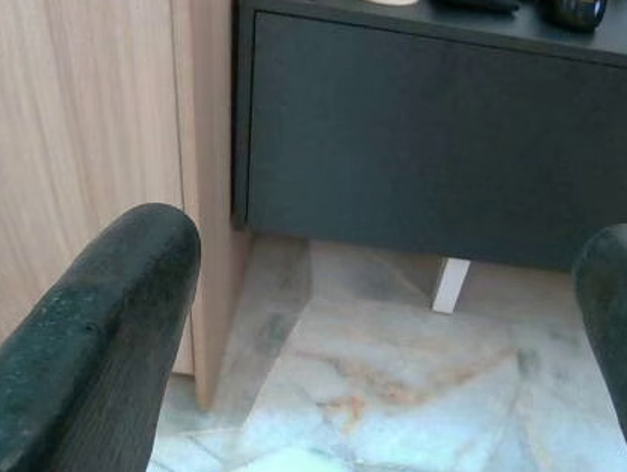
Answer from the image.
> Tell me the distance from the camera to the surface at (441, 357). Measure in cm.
About 105.1 cm
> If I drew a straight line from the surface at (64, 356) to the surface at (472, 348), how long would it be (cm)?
About 107.0 cm
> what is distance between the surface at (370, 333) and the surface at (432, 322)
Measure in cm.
About 12.2 cm
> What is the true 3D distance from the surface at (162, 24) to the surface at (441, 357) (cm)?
About 74.0 cm
